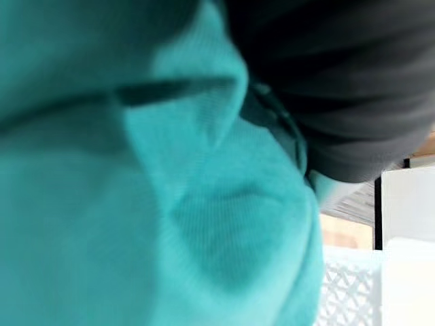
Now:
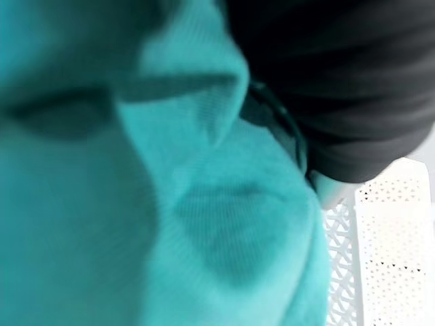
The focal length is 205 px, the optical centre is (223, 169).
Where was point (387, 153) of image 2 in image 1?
on the gripper
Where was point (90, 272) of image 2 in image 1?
out of view
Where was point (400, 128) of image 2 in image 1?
on the gripper
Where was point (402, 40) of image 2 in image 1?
on the gripper
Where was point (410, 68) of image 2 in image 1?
on the gripper
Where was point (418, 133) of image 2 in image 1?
on the gripper
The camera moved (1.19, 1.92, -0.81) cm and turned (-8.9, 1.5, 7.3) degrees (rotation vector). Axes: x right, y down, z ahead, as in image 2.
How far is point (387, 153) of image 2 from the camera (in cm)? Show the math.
In image 1: it moves with the camera, so can't triangulate
Estimated depth ≈ 8.7 cm
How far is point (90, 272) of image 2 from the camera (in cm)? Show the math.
In image 1: out of view, so can't triangulate
Estimated depth ≈ 4.5 cm
